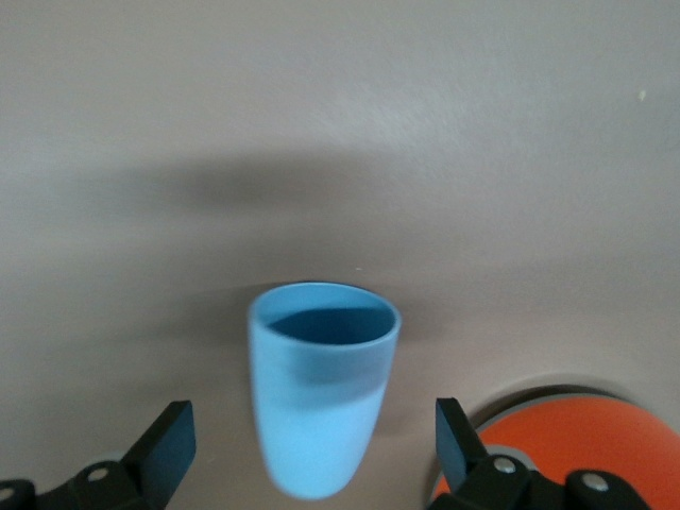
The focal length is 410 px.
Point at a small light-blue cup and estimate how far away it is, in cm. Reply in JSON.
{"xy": [324, 366], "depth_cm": 19.5}
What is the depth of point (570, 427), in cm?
23.7
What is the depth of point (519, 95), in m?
0.224
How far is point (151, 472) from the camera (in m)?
0.116
